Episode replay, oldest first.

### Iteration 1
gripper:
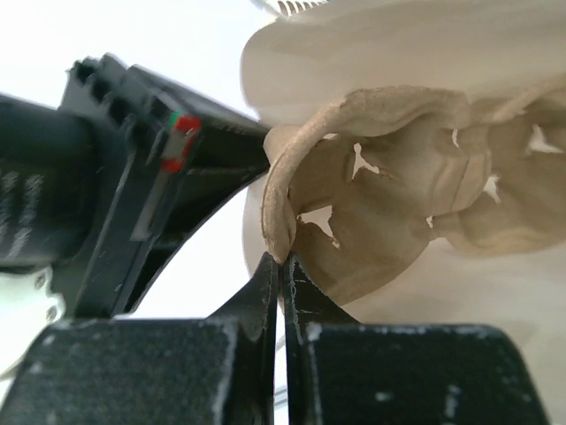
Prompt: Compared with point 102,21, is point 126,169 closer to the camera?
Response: yes

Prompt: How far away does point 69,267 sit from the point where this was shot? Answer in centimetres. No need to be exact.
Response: 13 centimeters.


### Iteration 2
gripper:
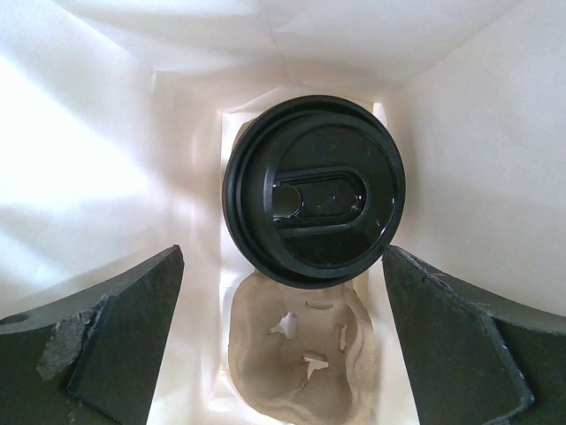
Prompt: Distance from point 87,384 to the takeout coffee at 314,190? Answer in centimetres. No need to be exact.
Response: 11 centimeters or so.

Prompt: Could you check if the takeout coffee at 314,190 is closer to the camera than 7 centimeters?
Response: no


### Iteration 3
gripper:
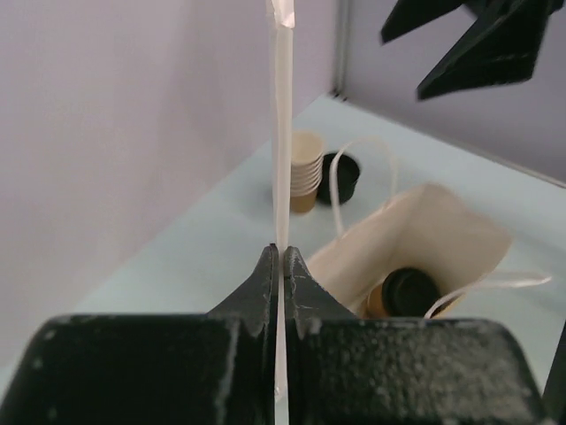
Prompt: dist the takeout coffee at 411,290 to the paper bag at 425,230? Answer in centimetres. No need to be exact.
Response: roughly 9 centimeters

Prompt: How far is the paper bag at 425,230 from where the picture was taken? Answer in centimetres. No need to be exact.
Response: 47 centimeters.

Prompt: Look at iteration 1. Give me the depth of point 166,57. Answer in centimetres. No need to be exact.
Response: 62 centimeters from the camera.

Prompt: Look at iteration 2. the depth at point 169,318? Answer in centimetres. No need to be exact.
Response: Roughly 13 centimeters from the viewpoint.

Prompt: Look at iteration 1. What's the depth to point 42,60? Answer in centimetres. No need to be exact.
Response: Looks like 55 centimeters.

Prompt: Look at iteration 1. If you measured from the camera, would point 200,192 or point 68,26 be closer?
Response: Point 200,192.

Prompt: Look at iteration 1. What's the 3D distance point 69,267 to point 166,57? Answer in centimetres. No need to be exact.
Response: They're about 59 centimeters apart.

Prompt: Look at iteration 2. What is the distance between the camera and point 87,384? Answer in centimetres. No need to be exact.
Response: Roughly 8 centimeters from the viewpoint.

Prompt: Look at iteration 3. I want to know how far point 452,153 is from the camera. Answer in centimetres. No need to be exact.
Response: Roughly 82 centimeters from the viewpoint.

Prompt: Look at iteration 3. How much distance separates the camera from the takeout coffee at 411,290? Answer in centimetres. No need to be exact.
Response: That's 49 centimeters.

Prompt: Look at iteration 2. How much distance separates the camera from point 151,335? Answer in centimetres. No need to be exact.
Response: It's roughly 12 centimeters from the lens.

